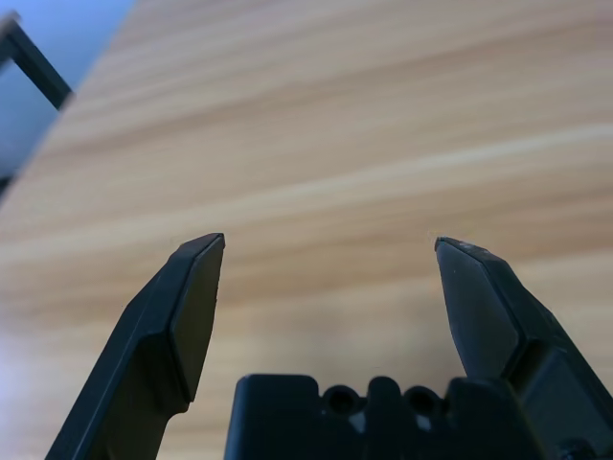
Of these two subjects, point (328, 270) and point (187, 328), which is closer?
point (187, 328)

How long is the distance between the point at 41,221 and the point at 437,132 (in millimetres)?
341

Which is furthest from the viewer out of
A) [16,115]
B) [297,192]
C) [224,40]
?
[16,115]

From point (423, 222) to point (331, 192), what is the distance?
6.6 cm

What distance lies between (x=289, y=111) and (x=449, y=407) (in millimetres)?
301

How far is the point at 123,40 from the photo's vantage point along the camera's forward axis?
23.16 inches

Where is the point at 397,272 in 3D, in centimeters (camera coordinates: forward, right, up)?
(20.7, 5.0, -2.2)

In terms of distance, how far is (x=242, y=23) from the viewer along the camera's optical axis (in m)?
0.481

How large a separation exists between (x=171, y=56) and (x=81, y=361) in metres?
0.398

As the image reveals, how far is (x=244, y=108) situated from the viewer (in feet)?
1.157

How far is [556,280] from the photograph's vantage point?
18.0 centimetres

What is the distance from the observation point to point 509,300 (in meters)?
0.085

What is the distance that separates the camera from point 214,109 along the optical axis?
1.209 ft

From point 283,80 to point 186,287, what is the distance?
1.033 feet

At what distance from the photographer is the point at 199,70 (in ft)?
1.422

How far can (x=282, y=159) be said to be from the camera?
0.958 ft

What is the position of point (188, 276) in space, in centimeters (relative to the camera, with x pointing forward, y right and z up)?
(9.3, -2.9, -1.1)

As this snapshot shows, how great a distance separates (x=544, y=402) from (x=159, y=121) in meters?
0.397

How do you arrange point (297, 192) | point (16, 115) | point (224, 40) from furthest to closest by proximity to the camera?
point (16, 115) → point (224, 40) → point (297, 192)

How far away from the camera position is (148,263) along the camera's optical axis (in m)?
0.266

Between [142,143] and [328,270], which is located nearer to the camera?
[328,270]

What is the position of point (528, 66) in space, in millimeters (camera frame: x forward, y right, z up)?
(274, 162, 119)

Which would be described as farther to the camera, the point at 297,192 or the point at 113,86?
the point at 113,86
